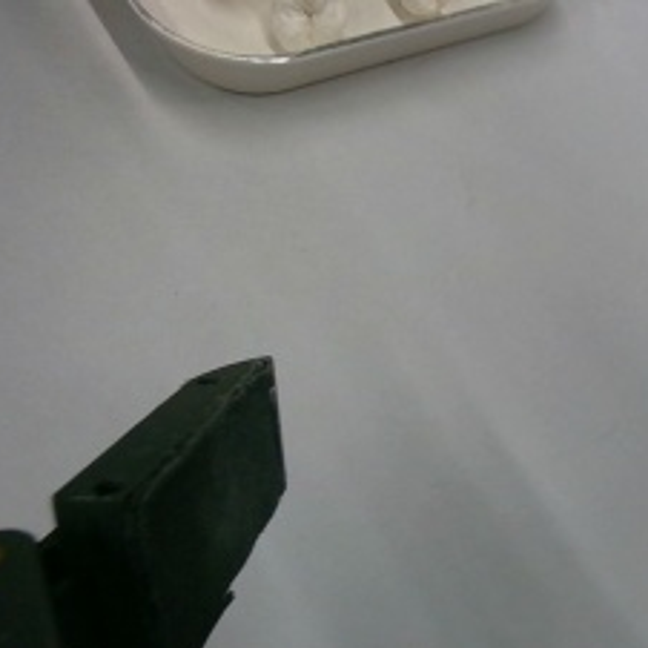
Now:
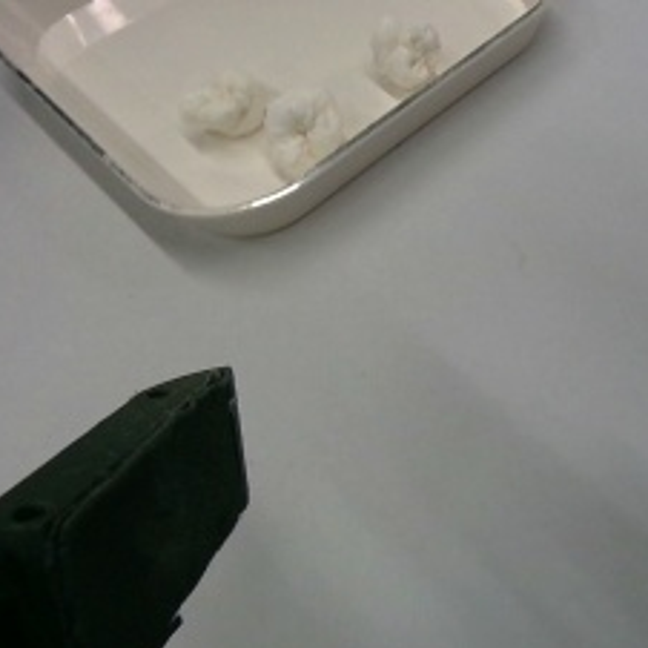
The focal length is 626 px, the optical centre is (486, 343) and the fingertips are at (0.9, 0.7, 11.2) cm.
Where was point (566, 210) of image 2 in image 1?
[519, 173]
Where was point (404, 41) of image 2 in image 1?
out of view
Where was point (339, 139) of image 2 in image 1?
[338, 33]
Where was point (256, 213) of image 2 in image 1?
[241, 69]
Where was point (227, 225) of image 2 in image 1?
[211, 68]
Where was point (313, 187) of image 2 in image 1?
[305, 66]
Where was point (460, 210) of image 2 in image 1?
[427, 140]
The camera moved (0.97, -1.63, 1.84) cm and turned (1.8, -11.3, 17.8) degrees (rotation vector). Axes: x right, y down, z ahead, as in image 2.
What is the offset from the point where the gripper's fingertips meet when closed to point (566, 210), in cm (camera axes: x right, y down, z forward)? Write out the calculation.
Same point in image 1: (519, 173)
Lens distortion: small
With the camera's turn undone = (519, 173) rotated by (-1.8, 11.3, -17.8) degrees = (591, 169)
Shift in y = 169 − 210 = -41 px
Pixels from centre = 169 − 343 = -174 px
Depth = (focal length × move down − pixels from centre × move ahead) / shift = (626 × (-1.63) − (-174) × 1.84) / (-41) = (-1020.38 − (-320.16)) / (-41) = -700.22 / (-41) = 17.1 cm
Right of the camera = (x − centre x) × depth / focal length = (566 − 486) × 17.1 / 626 = 2.2 cm
Down from the camera = (y − centre y) × depth / focal length = (210 − 343) × 17.1 / 626 = -3.6 cm
Offset = (right, down, depth) − fingertips = (2.2, -3.6, 17.1) − (0.9, 0.7, 11.2) = (1.3, -4.3, 5.9) cm
Between the fingers? no
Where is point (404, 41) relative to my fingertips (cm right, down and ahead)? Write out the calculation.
Same point in image 1: out of view, so can't triangulate
Depth by eye ≈ 18.5 cm
Right of the camera = (x − centre x) × depth / focal length = (404 − 486) × 18.5 / 626 = -2.4 cm
Down from the camera = (y − centre y) × depth / focal length = (41 − 343) × 18.5 / 626 = -8.9 cm
Offset = (right, down, depth) − fingertips = (-2.4, -8.9, 18.5) − (0.9, 0.7, 11.2) = (-3.3, -9.6, 7.3) cm
Between the fingers? no
